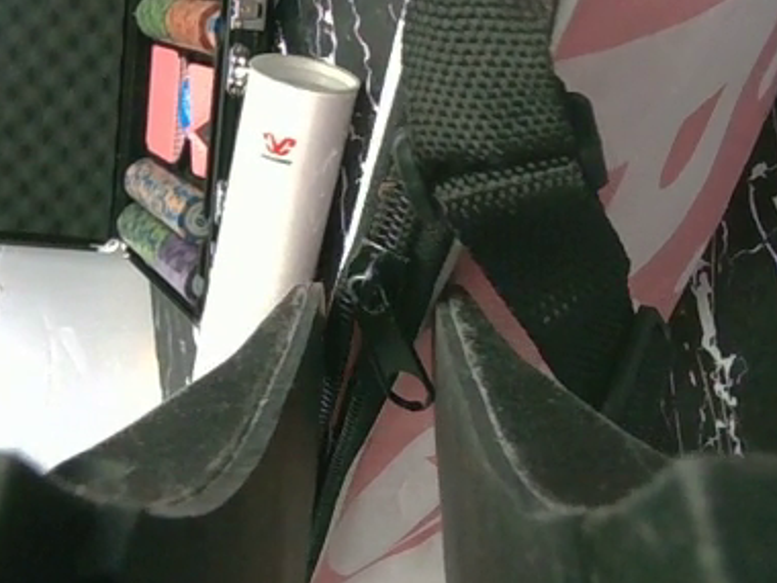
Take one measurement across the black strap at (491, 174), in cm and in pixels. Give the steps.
True span ≈ 2.7 cm
Edges: (422, 192), (597, 149)
Apparent span = √((597 - 422)² + (192 - 149)²) = 180 px
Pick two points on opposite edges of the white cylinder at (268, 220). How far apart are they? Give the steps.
True span ≈ 6.4 cm
Edges: (221, 209), (322, 234)
Apparent span = √((322 - 221)² + (234 - 209)²) = 104 px
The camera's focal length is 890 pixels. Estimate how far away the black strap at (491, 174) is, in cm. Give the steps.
Depth = focal length · true span / apparent span = 890 · 2.7 / 180 = 13.3 cm
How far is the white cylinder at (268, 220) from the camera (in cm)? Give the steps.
Depth = focal length · true span / apparent span = 890 · 6.4 / 104 = 54.8 cm
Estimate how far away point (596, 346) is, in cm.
14.4
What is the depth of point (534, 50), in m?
0.126
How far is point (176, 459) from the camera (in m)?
0.076
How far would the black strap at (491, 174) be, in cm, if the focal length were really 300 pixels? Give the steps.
Depth = focal length · true span / apparent span = 300 · 2.7 / 180 = 4.5 cm
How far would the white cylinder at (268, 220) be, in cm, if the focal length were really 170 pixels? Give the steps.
Depth = focal length · true span / apparent span = 170 · 6.4 / 104 = 10.5 cm
